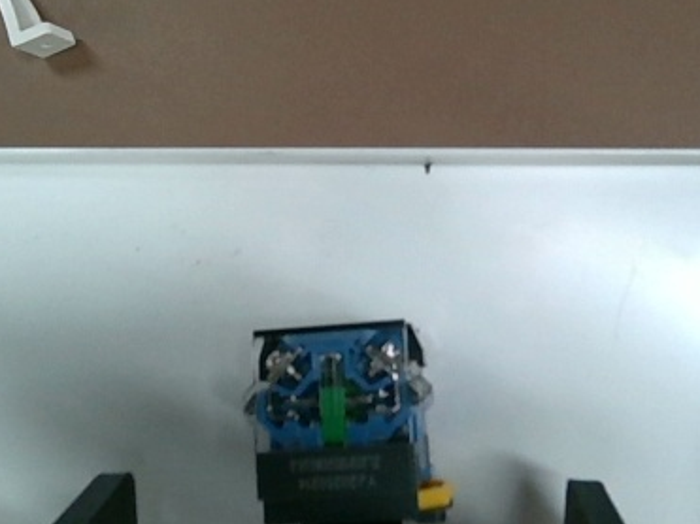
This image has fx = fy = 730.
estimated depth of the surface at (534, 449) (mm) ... 174
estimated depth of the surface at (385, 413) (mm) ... 155
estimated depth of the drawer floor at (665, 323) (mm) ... 170
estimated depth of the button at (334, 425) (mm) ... 154
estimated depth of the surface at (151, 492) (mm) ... 191
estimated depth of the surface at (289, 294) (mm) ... 188
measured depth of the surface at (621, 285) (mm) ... 172
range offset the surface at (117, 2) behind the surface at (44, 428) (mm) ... 233
